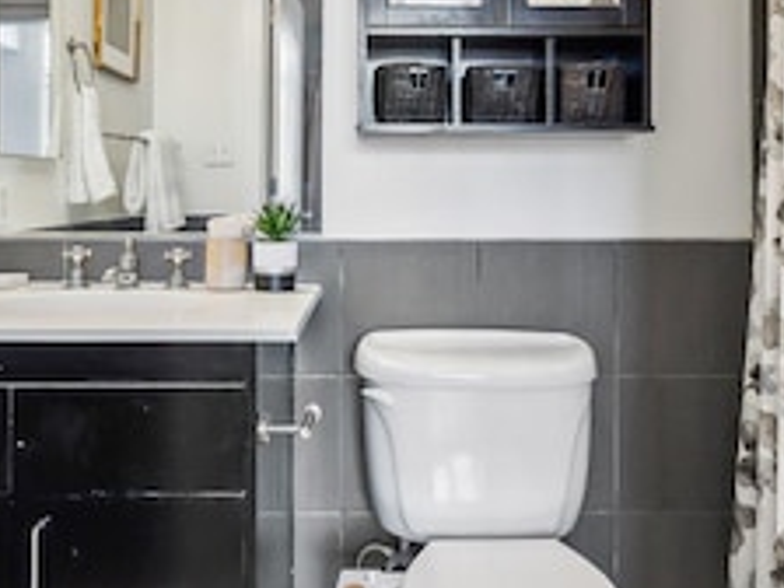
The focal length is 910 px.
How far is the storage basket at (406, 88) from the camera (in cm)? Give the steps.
Edge pixels: (372, 92), (449, 92)
Real span ≈ 16.9 cm
Span in pixels = 449 − 372 = 77 px
Distance from the camera = focal length × real span ÷ span in pixels = 910 × 16.9 ÷ 77 = 199.7 cm
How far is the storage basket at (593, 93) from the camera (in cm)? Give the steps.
Edge pixels: (557, 93), (629, 93)
Real span ≈ 15.8 cm
Span in pixels = 629 − 557 = 72 px
Distance from the camera = focal length × real span ÷ span in pixels = 910 × 15.8 ÷ 72 = 199.7 cm
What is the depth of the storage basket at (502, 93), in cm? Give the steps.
Edge pixels: (462, 93), (543, 93)
Real span ≈ 18.0 cm
Span in pixels = 543 − 462 = 81 px
Distance from the camera = focal length × real span ÷ span in pixels = 910 × 18.0 ÷ 81 = 202.2 cm
